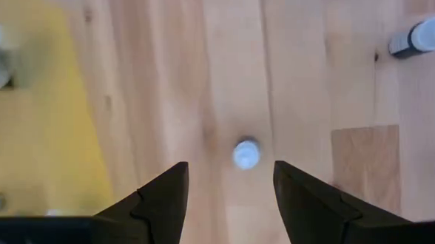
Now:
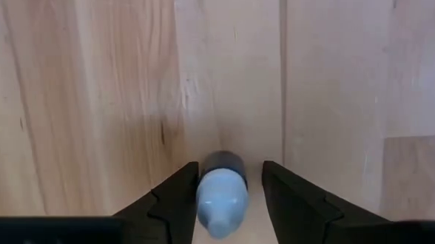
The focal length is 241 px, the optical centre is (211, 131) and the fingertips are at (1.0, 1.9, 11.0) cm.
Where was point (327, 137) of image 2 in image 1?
[298, 130]
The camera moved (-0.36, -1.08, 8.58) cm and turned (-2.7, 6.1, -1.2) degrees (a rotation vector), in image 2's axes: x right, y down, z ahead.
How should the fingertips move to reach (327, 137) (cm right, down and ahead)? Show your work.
Same point in image 1: (298, 130)
Lens distortion: small
Corrected for the turn = (298, 130) rotated by (2.7, -6.1, 1.2) degrees = (270, 120)
Shift in x = 270 - 327 = -57 px
Pixels from centre = 270 - 211 = 59 px
Depth = (focal length × move right - pixels from centre × move ahead) / shift = (241 × (-0.36) - 59 × 8.58) / (-57) = (-86.76 - 506.22) / (-57) = -592.98 / (-57) = 10.4 cm
Right of the camera = (x - centre x) × depth / focal length = (327 - 211) × 10.4 / 241 = 5.0 cm
Down from the camera = (y - centre y) × depth / focal length = (137 - 131) × 10.4 / 241 = 0.3 cm
Offset = (right, down, depth) - fingertips = (5.0, 0.3, 10.4) - (1.0, 1.9, 11.0) = (4.0, -1.6, -0.6) cm
Between the fingers? maybe
